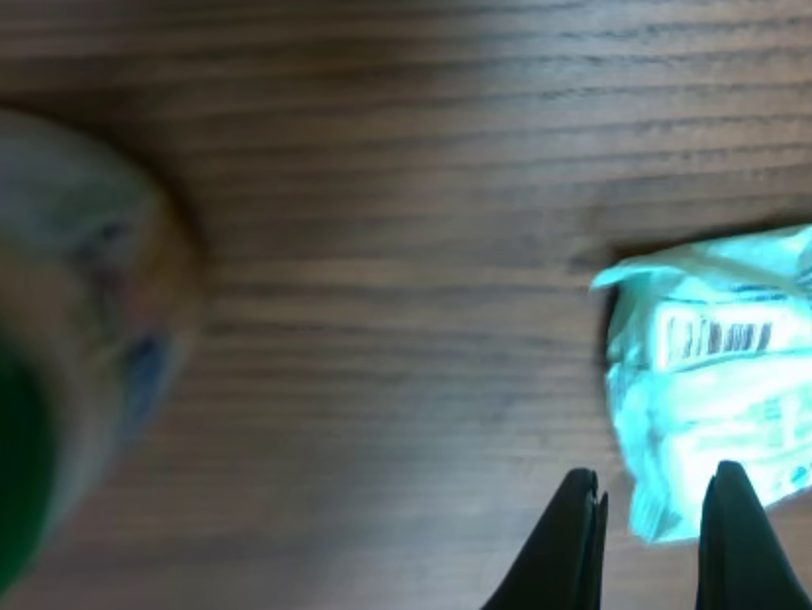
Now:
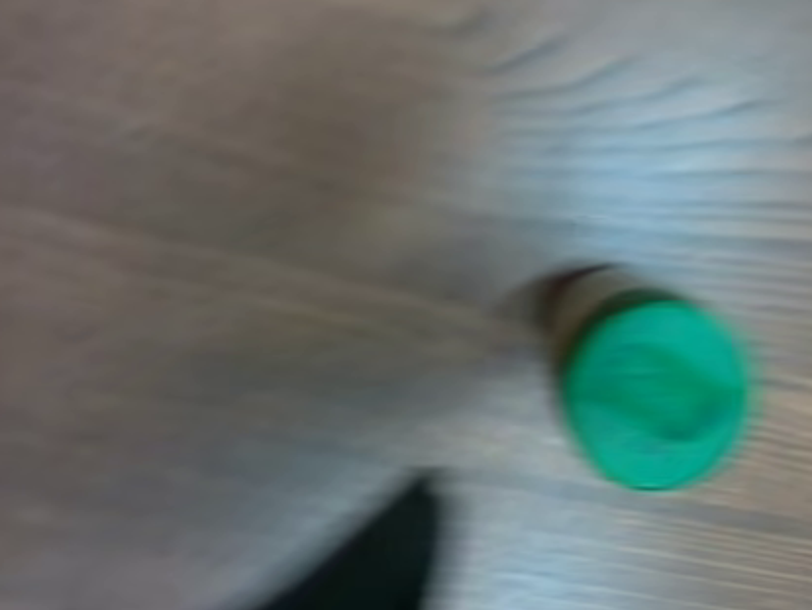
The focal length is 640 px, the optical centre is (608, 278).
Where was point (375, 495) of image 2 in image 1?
out of view
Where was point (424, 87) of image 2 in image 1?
out of view
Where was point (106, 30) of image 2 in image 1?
out of view
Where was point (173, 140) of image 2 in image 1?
out of view
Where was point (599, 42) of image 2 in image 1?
out of view
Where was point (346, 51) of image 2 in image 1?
out of view
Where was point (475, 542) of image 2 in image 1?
out of view
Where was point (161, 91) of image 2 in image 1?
out of view
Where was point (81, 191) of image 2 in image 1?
out of view
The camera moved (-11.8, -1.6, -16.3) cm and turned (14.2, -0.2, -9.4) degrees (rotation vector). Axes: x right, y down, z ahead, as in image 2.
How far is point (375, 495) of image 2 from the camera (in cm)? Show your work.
In image 1: out of view, so can't triangulate
Estimated depth ≈ 28.2 cm
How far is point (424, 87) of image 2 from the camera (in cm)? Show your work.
In image 1: out of view, so can't triangulate
Estimated depth ≈ 26.4 cm
